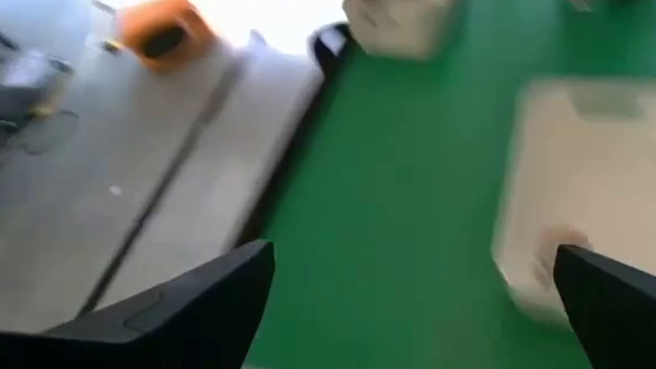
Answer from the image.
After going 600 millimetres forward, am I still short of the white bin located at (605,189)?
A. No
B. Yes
A. No
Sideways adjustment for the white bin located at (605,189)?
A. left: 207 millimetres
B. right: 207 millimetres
B. right: 207 millimetres
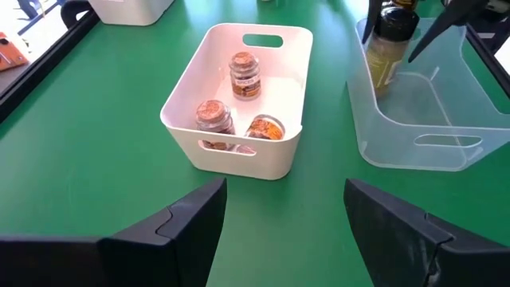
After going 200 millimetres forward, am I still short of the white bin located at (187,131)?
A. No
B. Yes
A. No
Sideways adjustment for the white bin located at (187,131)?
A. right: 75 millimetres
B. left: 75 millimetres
B. left: 75 millimetres
